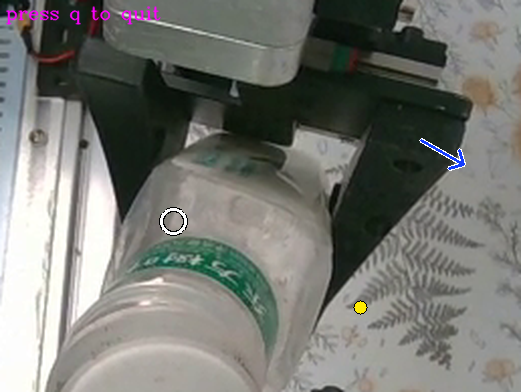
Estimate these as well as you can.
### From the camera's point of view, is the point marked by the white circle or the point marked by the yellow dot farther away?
The point marked by the yellow dot

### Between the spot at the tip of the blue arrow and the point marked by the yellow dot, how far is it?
11.8 cm

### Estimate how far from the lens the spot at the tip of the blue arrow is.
54.9 cm

